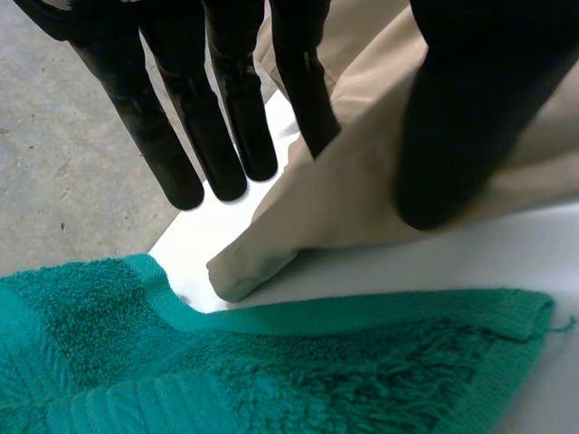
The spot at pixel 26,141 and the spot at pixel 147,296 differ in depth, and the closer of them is the spot at pixel 147,296.
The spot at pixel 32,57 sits 41.7 centimeters from the camera.
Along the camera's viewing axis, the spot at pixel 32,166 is 41.1 centimeters out.
